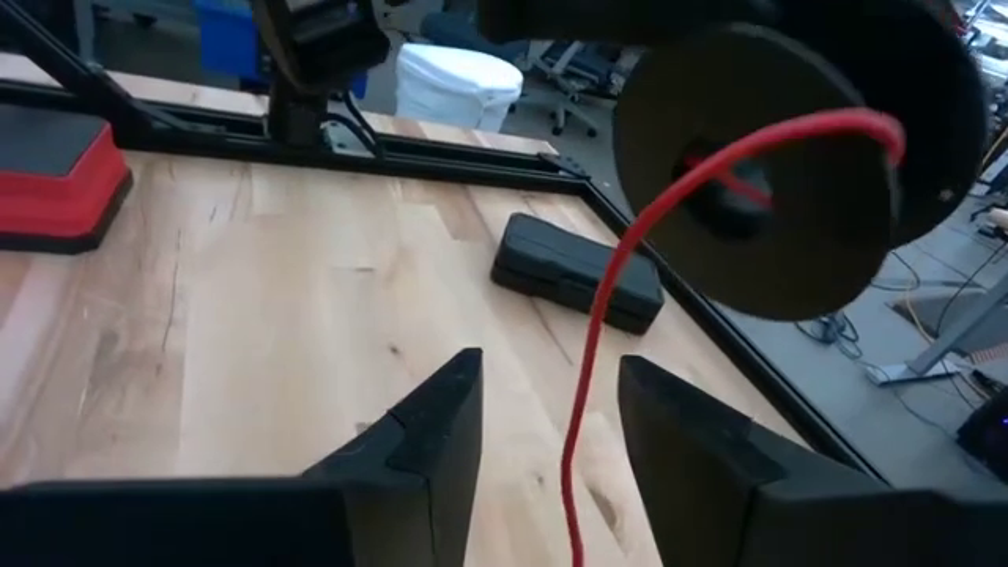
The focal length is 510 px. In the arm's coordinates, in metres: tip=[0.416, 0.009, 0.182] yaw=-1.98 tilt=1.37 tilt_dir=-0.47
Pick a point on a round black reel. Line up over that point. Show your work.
Round black reel: at (781, 262)
Going straight down, the gripper lands: below the picture
Offset right in the picture ~ 0.042 m
Offset up in the picture ~ 0.013 m
Picture right, in the arm's axes = (cos(yaw), sin(yaw)) = (cos(-1.98), sin(-1.98)) = (-0.398, -0.917)
Picture up, in the arm's axes = (-sin(yaw), cos(yaw)) = (0.917, -0.398)
Move = offset right * picture right + offset up * picture up = 0.042 * (-0.398, -0.917) + 0.013 * (0.917, -0.398) = (-0.005, -0.044) m
Goal = tip + move = (0.416, 0.009) + (-0.005, -0.044) = (0.411, -0.035) m
Distance to move = sqrt((-0.005)**2 + (-0.044)**2) = 0.044 m
Lined up before the move (within 0.02 m)? 0.044 >= 0.02, so no
